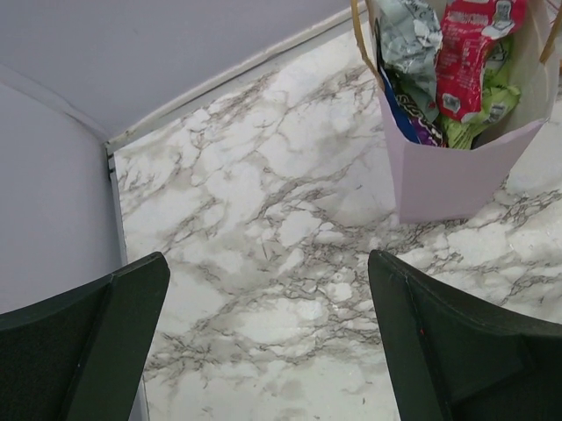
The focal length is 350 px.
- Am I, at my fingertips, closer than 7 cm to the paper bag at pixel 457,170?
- no
